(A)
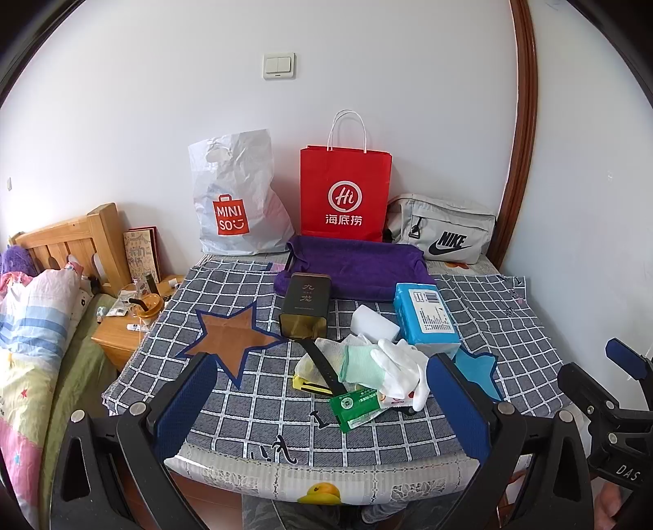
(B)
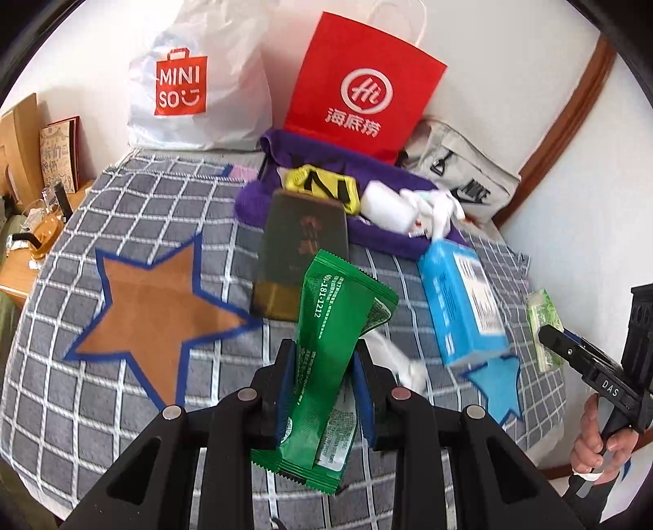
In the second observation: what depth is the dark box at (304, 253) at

Roughly 204 mm

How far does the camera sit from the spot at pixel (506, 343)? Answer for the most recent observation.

Roughly 246 mm

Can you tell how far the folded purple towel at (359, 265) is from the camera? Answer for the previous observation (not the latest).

Roughly 631 mm

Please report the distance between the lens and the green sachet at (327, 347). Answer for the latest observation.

Roughly 114 mm

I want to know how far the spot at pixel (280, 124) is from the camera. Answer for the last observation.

Roughly 399 mm

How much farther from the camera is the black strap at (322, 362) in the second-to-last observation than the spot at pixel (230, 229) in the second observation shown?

98 mm

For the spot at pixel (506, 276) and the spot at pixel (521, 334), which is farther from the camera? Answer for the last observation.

The spot at pixel (506, 276)

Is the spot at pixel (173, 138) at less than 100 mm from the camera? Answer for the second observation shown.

No

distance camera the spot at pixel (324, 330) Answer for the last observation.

Roughly 118 mm

